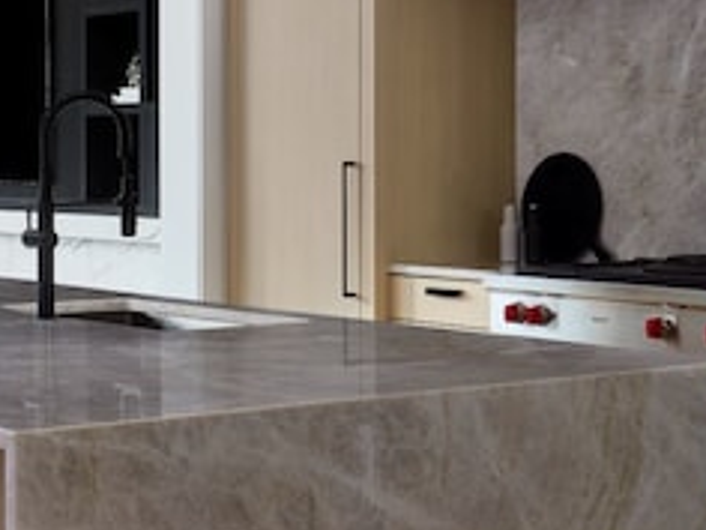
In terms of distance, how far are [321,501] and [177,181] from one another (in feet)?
13.3

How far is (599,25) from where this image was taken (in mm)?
6077

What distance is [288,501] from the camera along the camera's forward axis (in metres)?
2.71

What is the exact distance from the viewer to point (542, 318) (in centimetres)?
546

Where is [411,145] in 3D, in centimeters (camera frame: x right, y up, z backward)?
(18, 38, -615)

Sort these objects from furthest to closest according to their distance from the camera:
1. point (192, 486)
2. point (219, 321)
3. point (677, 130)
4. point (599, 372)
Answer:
point (677, 130) > point (219, 321) > point (599, 372) > point (192, 486)

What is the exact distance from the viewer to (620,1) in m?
6.00

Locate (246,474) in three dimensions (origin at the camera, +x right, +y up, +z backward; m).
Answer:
(-0.14, -0.28, -2.66)

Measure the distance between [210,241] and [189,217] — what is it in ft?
0.36

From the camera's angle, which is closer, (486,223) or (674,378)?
(674,378)

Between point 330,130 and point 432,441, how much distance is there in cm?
344

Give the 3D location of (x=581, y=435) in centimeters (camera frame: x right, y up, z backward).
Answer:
(35, -26, -305)

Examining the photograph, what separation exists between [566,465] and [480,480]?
0.57ft

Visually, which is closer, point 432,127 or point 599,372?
point 599,372

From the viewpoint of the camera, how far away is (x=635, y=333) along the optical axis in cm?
524

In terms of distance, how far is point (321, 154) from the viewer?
247 inches

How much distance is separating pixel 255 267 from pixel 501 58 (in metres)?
1.09

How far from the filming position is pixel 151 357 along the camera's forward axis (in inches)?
127

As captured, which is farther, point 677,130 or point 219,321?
point 677,130

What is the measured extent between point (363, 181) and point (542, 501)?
10.4ft

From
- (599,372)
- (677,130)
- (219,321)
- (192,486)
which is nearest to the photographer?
(192,486)

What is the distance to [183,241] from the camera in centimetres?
668

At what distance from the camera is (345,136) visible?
617 centimetres
